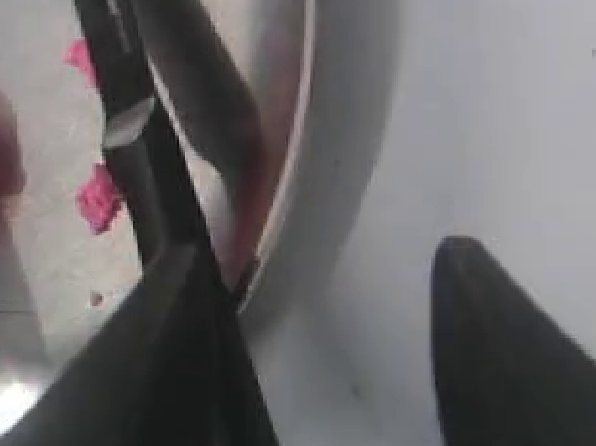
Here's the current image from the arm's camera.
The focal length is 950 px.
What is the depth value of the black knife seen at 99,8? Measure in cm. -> 22.7 centimeters, roughly.
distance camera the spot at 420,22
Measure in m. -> 0.203 meters, roughly.
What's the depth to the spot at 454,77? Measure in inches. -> Depth: 7.9 inches.
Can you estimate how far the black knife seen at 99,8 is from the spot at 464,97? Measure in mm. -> Just about 92 millimeters.
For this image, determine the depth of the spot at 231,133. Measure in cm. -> 22.3 centimeters from the camera.
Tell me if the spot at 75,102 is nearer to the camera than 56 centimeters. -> yes
